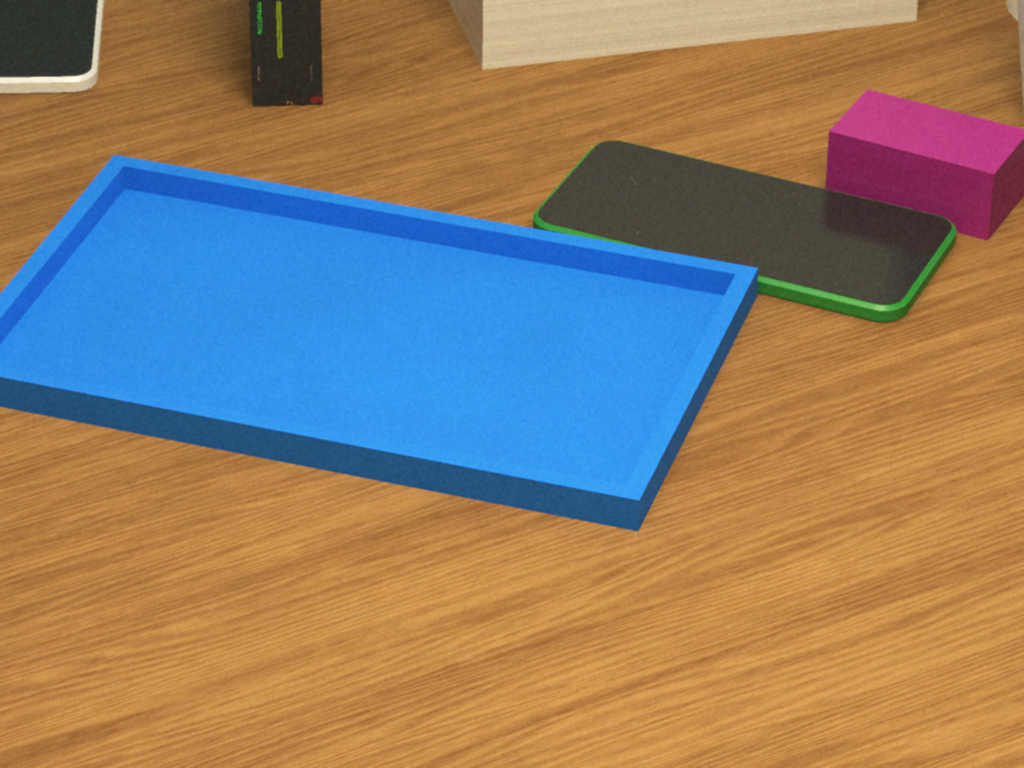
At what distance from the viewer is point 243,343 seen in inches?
57.90

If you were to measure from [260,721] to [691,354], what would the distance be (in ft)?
0.892

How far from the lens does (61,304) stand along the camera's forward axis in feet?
4.897

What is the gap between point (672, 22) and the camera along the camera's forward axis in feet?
5.482

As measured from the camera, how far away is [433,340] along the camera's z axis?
1474 mm

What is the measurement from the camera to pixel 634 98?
5.382 feet

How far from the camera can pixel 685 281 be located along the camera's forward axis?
4.937 feet

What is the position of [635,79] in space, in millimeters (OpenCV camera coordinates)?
(54, -133, 1654)

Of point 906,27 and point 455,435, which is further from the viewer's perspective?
point 906,27

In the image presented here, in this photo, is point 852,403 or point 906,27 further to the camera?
point 906,27

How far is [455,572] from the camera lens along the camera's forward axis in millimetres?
1353

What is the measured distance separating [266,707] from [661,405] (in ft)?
0.750

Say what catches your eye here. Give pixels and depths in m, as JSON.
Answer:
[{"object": "block", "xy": [928, 161], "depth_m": 1.539}]

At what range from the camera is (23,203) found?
1562 millimetres

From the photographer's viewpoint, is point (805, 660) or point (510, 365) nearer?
point (805, 660)

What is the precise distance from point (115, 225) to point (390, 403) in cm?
17.2

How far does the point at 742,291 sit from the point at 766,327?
18mm

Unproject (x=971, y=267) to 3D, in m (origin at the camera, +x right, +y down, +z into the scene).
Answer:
(0.185, -0.047, 1.528)
